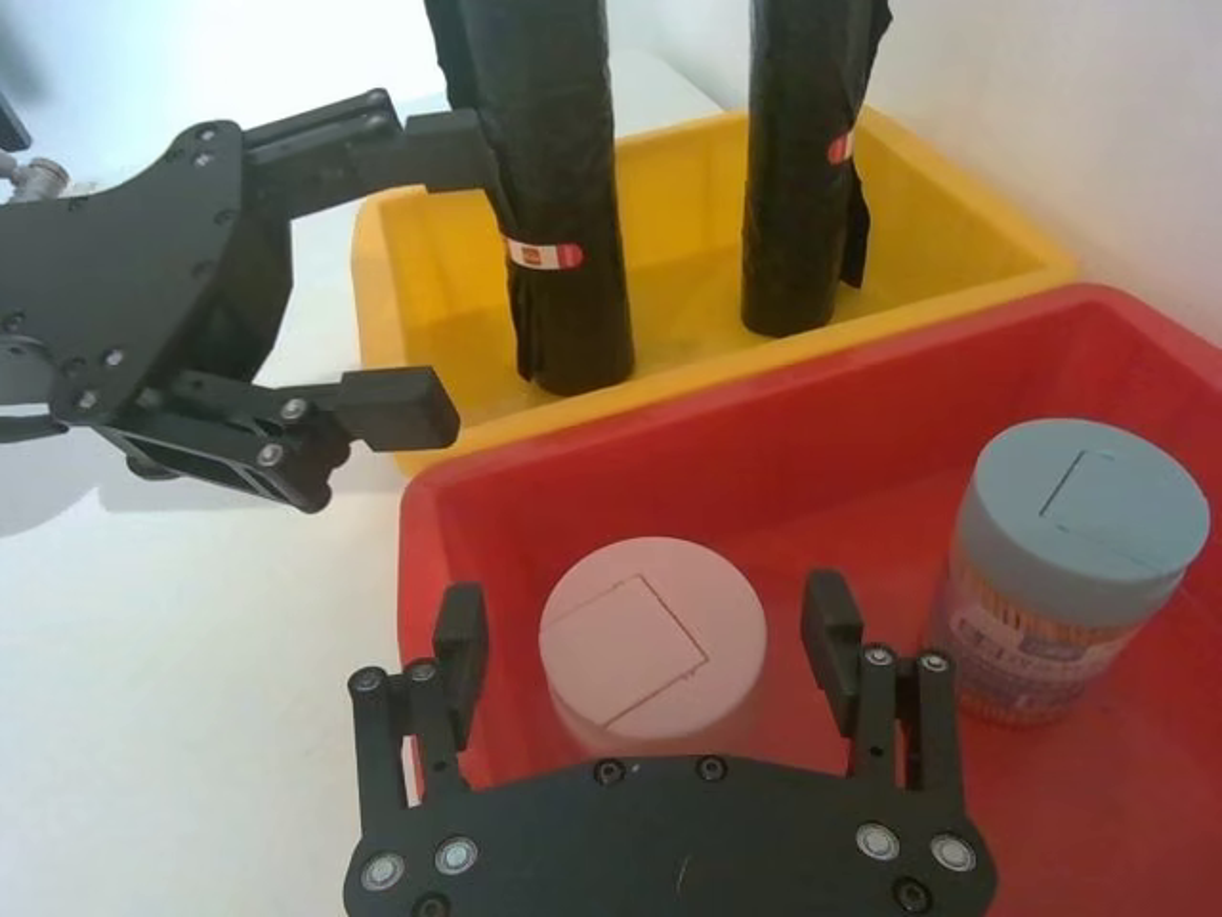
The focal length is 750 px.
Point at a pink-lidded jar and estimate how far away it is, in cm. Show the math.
Location: (653, 640)
Opposite edges: (539, 646), (766, 646)
Apparent span = 766 - 539 = 227 px
Physical span ≈ 4.8 cm
Distance = focal length × physical span / apparent span = 750 × 4.8 / 227 = 15.9 cm
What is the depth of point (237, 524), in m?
0.302
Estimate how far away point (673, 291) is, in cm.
37.5
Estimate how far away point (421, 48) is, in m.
0.793
